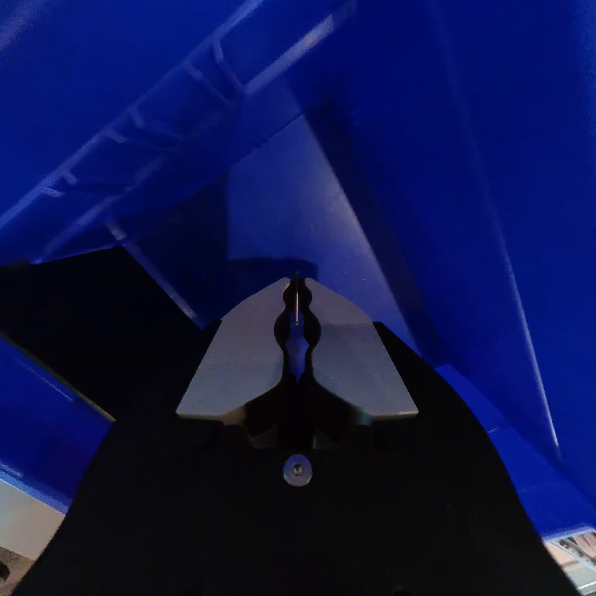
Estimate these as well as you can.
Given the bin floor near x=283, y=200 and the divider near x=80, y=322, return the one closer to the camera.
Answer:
The divider is nearer.
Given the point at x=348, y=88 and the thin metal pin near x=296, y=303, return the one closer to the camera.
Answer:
The point at x=348, y=88 is nearer.
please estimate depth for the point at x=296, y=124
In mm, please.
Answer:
It's 121 millimetres away.
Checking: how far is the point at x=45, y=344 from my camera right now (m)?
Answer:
Estimated at 0.084 metres.
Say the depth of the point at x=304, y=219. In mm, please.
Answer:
That's 139 millimetres.
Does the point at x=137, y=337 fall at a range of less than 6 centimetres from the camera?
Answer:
no
